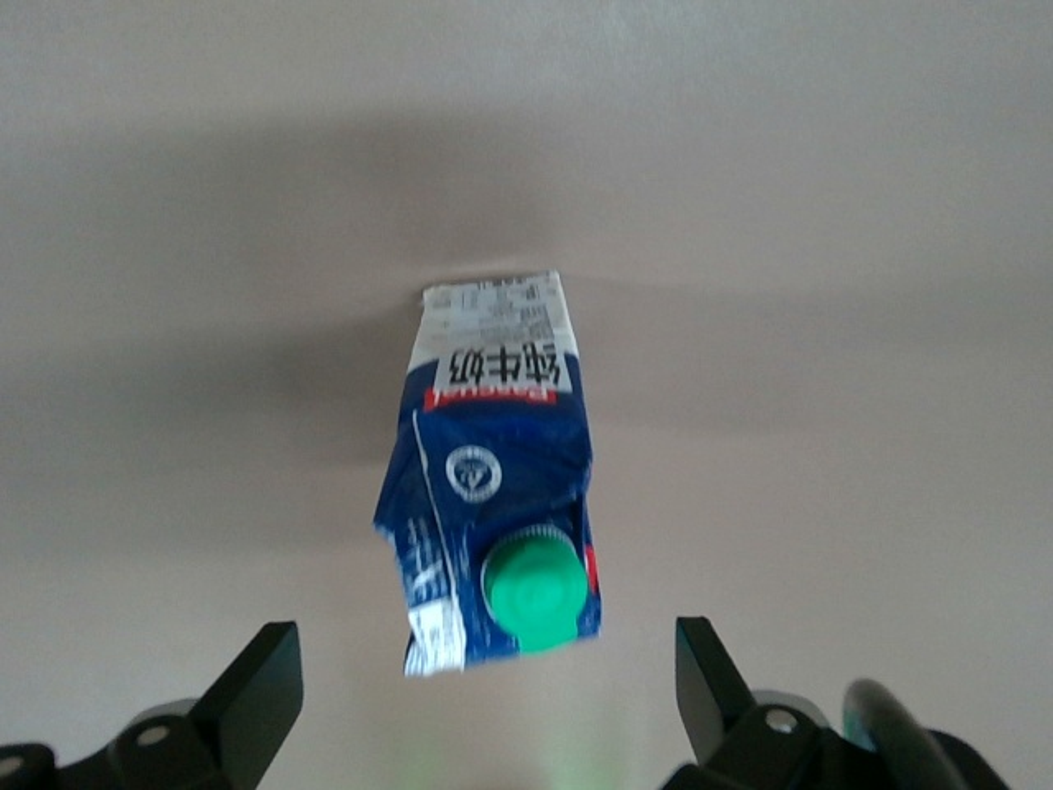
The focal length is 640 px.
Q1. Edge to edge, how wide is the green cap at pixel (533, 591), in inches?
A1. 1.2 inches

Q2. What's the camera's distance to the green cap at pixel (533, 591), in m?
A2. 0.185 metres

